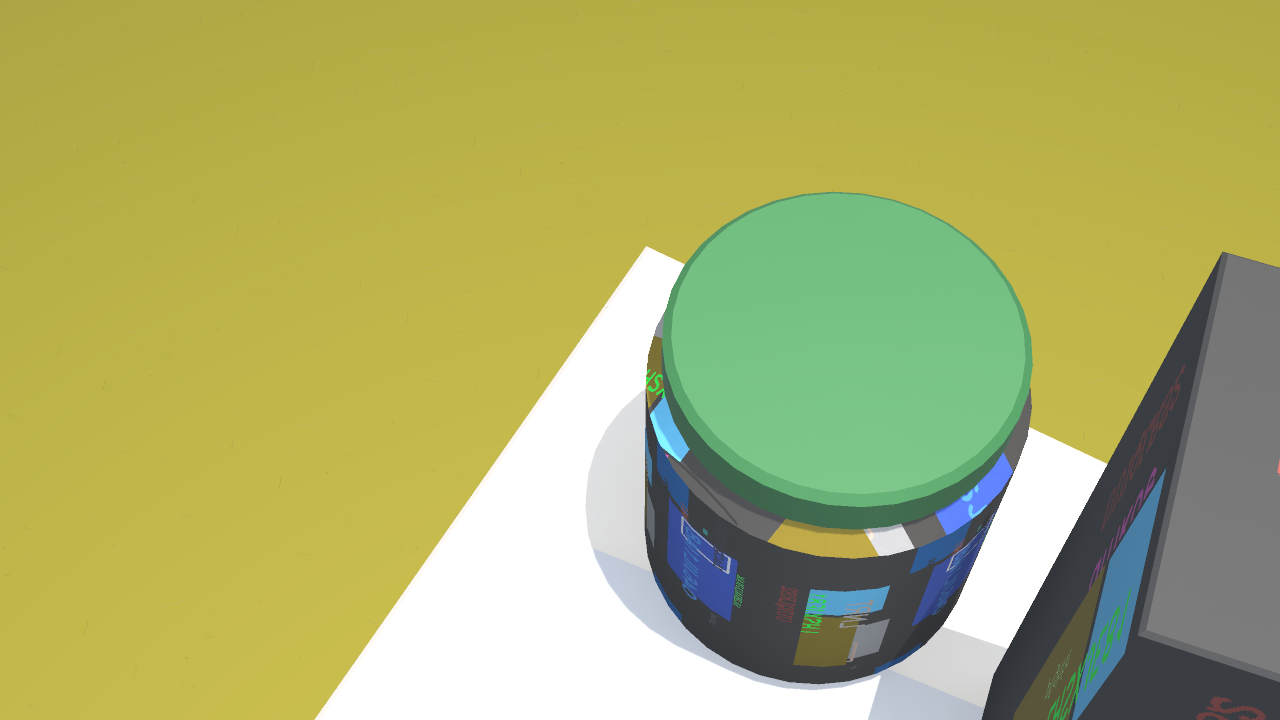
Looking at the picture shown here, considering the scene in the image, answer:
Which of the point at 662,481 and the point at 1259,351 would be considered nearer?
the point at 1259,351

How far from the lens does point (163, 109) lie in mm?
1446

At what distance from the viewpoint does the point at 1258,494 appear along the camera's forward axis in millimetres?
233

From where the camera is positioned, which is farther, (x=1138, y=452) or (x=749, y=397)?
(x=749, y=397)

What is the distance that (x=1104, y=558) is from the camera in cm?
28.0

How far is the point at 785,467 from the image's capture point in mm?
336

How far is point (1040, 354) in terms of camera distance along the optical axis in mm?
1314

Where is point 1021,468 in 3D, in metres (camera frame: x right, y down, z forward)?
(0.108, 0.031, 0.455)

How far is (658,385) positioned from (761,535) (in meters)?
0.043

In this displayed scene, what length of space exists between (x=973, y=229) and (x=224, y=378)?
63.9 centimetres

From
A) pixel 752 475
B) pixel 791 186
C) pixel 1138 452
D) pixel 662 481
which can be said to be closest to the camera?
pixel 1138 452

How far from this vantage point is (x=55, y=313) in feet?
4.376

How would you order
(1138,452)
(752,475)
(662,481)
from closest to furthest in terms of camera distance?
(1138,452)
(752,475)
(662,481)

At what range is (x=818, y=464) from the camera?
13.23 inches

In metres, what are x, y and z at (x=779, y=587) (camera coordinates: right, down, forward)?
(0.032, 0.052, 0.366)

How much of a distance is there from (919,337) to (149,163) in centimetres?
118.3

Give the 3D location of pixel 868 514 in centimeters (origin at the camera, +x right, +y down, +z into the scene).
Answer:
(4.8, 3.2, 33.7)

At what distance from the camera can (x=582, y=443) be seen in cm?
45.9

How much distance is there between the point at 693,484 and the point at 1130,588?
12.9cm

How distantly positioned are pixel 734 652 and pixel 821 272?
4.24 inches

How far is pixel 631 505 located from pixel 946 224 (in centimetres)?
13.0

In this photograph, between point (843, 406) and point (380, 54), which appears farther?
point (380, 54)

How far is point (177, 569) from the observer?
1.215 meters
